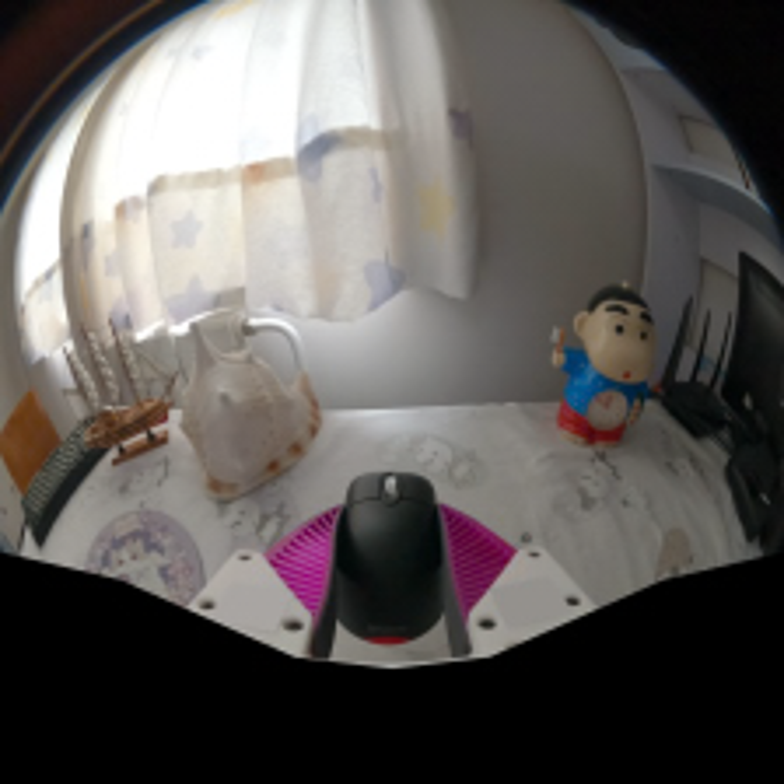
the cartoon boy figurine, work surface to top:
213 mm
